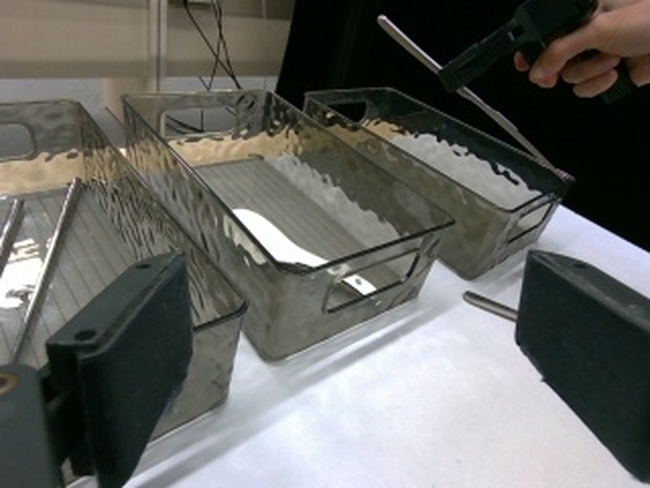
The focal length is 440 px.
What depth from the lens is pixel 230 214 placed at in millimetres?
266

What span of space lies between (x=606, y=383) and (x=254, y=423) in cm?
20.3

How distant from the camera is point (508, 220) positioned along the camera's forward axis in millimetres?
359

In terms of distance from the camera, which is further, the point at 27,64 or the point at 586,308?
the point at 27,64

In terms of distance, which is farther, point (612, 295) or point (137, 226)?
point (137, 226)

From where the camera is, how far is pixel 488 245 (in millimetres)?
376

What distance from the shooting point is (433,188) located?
397 millimetres

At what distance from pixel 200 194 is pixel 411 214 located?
16.4 cm

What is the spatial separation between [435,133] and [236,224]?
1.212 ft

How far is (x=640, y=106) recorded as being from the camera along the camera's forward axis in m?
0.780

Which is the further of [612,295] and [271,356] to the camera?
[271,356]

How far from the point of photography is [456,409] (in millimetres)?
280

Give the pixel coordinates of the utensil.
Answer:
[488, 108]

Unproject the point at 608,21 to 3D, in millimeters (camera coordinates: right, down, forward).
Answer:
(210, -165, 326)

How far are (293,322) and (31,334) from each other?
152mm

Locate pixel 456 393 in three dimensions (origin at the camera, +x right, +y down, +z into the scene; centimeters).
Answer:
(8.7, 9.9, 29.2)

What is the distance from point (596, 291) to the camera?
0.079 m

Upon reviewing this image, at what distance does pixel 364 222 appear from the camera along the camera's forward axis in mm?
397
